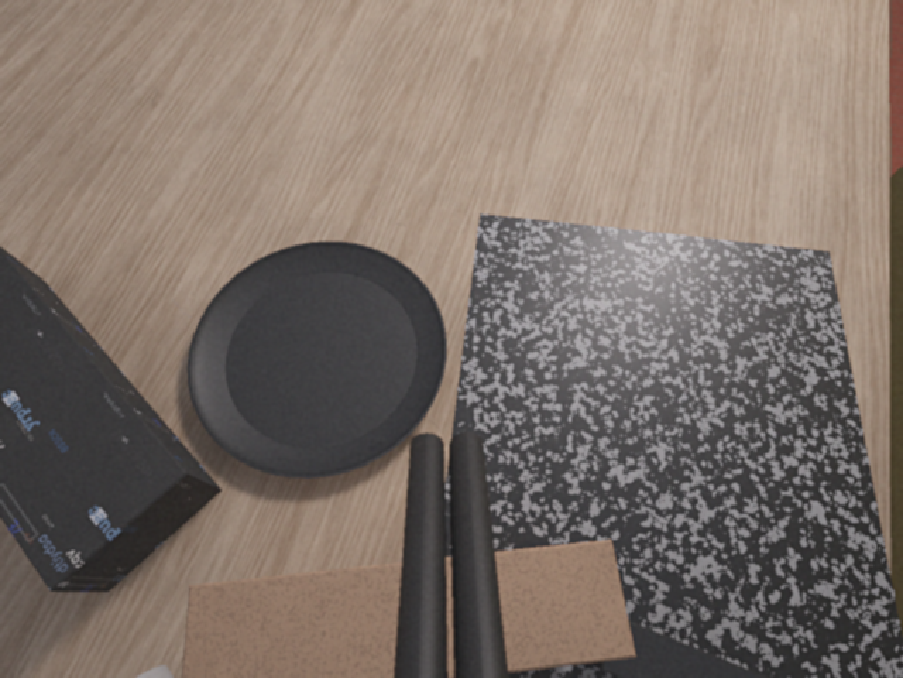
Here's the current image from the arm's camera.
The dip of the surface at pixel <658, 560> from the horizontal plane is 0 degrees.
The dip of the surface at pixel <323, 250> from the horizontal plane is 31 degrees.
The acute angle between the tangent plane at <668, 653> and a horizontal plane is 0 degrees.
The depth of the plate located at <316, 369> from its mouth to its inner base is 0.008 meters.
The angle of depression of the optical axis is 65 degrees.
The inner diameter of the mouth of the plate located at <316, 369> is 0.133 meters.
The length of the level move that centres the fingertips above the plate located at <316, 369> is 0.117 meters.
